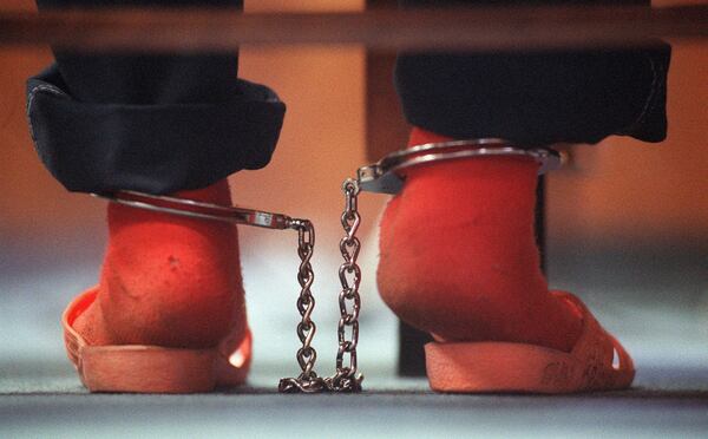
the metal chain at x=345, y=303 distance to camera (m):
0.93
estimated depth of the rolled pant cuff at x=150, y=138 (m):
0.84
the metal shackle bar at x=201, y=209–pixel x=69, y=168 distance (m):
0.08
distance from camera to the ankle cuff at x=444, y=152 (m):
0.84
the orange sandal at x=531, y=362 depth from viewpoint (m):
0.85
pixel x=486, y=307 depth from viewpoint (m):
0.84
